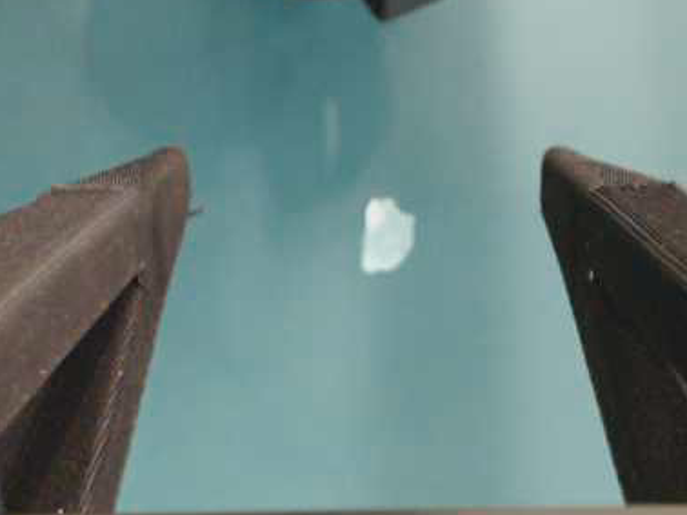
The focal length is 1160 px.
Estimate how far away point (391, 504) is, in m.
0.258
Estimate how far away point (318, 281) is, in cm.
27.7
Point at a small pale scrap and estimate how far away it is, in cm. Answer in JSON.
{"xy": [389, 230], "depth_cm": 28.2}
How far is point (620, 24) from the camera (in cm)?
30.5
